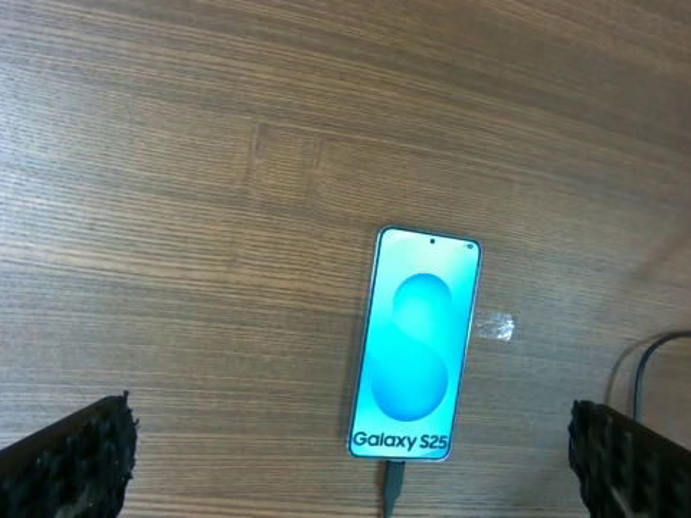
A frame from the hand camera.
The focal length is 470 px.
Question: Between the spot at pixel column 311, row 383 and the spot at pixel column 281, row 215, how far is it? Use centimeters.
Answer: It comes to 10.4 centimeters.

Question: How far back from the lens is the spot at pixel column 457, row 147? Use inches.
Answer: Estimated at 11.9 inches.

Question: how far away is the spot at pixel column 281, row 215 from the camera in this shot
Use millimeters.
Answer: Looks like 279 millimeters.

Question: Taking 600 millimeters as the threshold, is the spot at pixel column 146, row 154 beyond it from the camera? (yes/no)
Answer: No.

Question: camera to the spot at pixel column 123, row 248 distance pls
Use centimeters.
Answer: Somewhere near 26.0 centimeters.

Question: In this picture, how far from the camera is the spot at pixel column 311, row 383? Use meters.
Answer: Roughly 0.288 meters.

